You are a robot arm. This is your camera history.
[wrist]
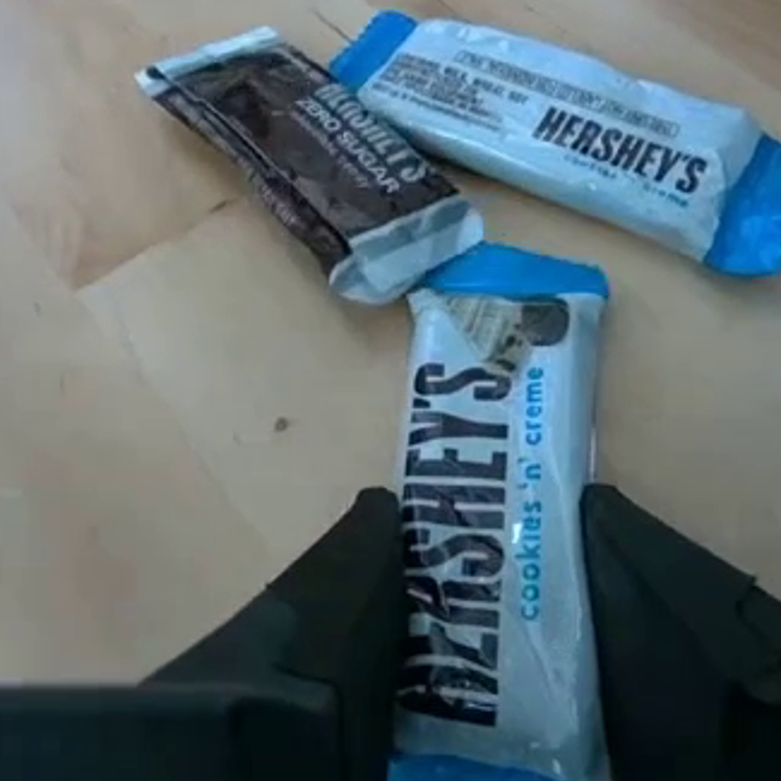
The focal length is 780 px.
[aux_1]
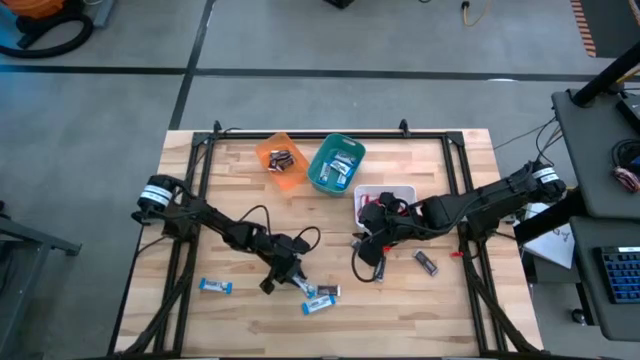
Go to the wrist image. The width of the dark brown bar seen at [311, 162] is 25 millimetres.
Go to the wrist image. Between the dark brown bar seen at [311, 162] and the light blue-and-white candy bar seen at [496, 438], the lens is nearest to the light blue-and-white candy bar.
